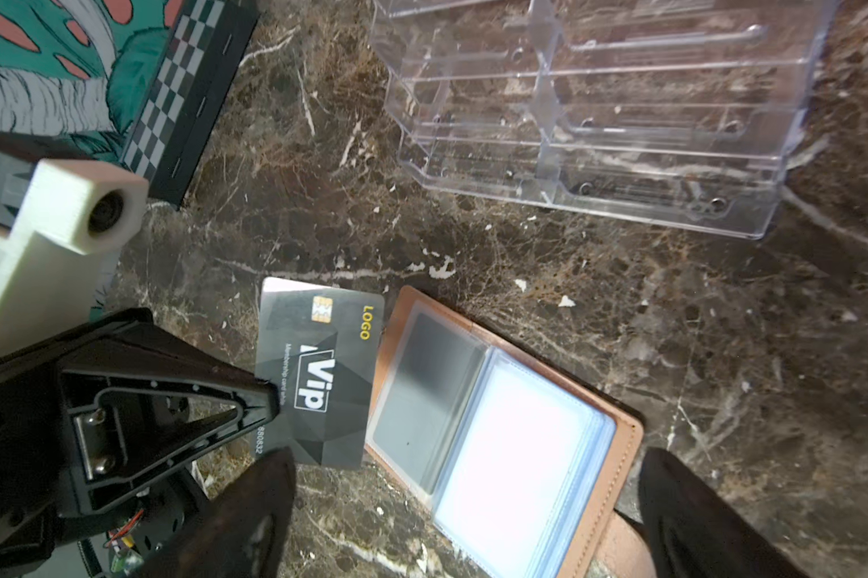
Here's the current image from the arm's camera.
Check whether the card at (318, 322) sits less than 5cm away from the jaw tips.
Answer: No.
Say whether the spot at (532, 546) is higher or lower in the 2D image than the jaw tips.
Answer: Lower.
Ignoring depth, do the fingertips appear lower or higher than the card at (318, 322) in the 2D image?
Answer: Lower.
